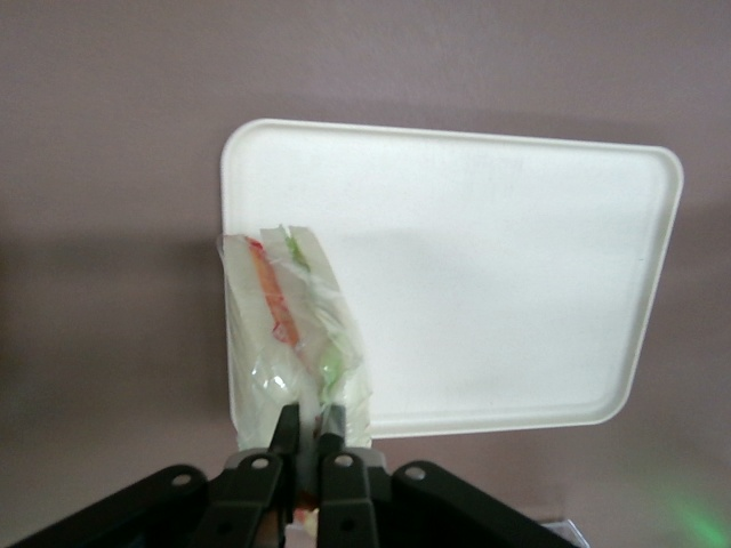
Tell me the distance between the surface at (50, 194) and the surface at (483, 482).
0.458 metres
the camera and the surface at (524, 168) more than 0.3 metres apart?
yes
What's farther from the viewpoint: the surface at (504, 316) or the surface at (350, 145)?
the surface at (504, 316)
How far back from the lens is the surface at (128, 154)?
0.311 metres
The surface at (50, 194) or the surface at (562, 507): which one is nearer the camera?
the surface at (50, 194)
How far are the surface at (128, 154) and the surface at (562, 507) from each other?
0.538 metres
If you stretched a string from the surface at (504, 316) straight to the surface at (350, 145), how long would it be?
0.202 metres
